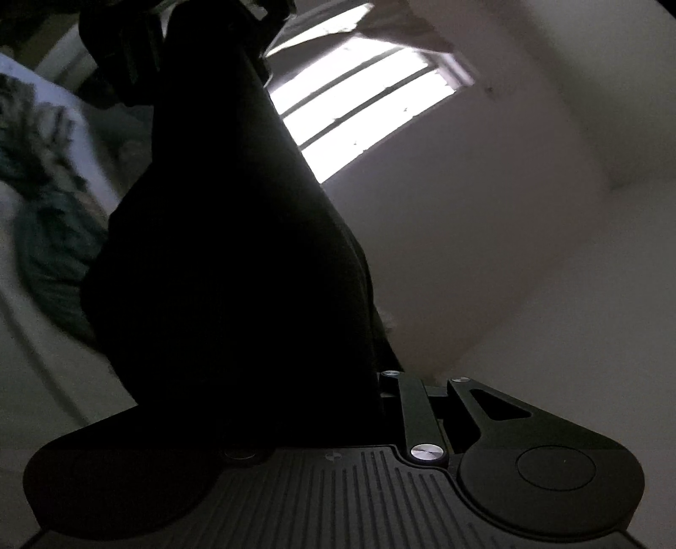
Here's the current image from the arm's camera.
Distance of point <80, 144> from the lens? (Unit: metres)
0.635 metres
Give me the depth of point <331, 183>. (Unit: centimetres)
146.4 centimetres
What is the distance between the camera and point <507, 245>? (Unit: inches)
58.3 inches
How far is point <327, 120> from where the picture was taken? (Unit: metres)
1.530 metres
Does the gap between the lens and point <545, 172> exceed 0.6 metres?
yes
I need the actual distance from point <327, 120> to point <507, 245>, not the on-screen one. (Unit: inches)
45.4 inches
